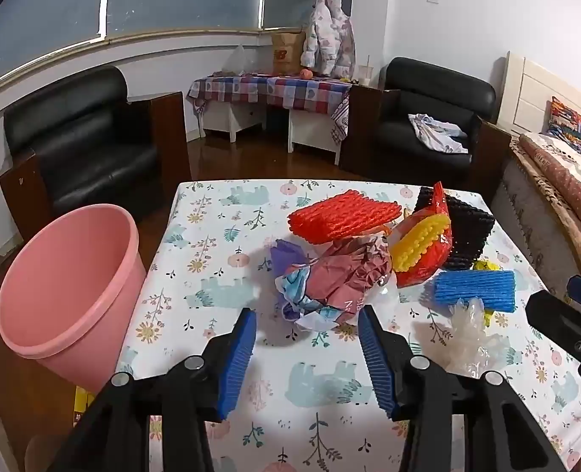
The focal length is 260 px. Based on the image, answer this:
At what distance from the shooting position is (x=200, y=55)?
5.510ft

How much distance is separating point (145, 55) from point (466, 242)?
2041 mm

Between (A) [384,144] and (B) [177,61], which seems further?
(B) [177,61]

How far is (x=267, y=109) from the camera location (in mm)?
2141

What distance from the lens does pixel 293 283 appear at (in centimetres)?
18.0

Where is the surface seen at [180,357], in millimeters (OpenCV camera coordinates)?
(-92, 98, 185)

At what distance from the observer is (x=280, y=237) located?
307mm

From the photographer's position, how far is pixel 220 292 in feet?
0.79

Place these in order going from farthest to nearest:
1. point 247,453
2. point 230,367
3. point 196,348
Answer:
point 196,348
point 247,453
point 230,367

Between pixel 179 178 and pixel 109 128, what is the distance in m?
0.55

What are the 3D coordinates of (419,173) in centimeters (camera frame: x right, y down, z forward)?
(68.9, -34.1, 126.1)

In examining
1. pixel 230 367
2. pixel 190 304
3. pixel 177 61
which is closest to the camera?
pixel 230 367

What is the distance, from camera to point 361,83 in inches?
50.43

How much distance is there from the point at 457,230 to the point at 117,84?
172.3cm

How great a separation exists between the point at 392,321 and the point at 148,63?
2.05m

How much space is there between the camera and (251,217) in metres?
0.33

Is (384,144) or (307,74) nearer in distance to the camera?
(384,144)

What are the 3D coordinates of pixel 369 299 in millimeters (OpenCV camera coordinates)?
(57, 46, 180)

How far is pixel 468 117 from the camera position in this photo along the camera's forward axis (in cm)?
129.6

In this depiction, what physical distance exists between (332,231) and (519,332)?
243 mm

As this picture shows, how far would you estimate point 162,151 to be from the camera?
42.26 inches

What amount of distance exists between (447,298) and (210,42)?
2347 millimetres

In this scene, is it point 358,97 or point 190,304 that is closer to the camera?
point 190,304
